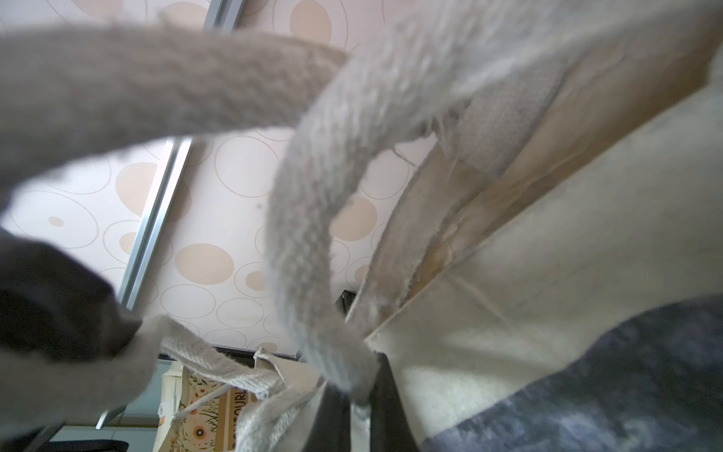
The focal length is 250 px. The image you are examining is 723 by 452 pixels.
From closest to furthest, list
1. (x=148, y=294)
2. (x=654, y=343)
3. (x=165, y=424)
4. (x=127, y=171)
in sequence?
(x=654, y=343), (x=127, y=171), (x=148, y=294), (x=165, y=424)

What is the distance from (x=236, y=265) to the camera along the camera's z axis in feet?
1.745

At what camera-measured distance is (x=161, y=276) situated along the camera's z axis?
0.502 metres

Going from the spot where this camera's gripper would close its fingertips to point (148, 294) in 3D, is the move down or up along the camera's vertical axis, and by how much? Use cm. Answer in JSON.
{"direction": "down", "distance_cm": 8.5}

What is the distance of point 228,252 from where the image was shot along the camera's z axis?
51.1cm

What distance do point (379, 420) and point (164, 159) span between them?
17.98 inches

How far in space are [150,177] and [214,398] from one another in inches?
19.59

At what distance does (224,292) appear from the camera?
0.562 metres

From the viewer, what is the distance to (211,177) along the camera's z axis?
16.84 inches

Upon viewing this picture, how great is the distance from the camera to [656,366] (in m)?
0.072

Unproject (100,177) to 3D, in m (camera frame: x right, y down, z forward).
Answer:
(-0.405, -0.067, 0.391)

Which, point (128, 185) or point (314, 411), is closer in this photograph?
point (314, 411)

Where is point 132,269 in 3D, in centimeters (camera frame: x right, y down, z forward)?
(-41.1, 7.7, 45.3)

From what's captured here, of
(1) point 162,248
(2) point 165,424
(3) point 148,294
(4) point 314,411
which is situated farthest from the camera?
(2) point 165,424

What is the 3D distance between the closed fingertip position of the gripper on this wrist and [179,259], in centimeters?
53.4

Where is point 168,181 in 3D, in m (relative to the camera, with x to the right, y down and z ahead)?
(-0.302, -0.062, 0.394)

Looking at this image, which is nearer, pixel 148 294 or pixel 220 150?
pixel 220 150

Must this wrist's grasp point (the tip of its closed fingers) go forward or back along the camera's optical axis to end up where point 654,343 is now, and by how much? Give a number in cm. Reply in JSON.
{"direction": "back", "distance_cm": 2.1}

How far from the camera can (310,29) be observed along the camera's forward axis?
0.358 m

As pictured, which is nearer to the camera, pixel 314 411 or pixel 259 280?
pixel 314 411

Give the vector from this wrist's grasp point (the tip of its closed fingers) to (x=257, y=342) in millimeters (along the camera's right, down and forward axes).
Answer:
(-275, 246, 578)

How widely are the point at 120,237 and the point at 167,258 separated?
0.078 m

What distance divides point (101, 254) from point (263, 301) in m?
0.303

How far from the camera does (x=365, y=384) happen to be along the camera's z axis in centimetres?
7.4

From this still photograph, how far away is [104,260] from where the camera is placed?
0.460m

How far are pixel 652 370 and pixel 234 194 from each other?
49.9cm

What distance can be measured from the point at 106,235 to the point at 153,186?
5.73 inches
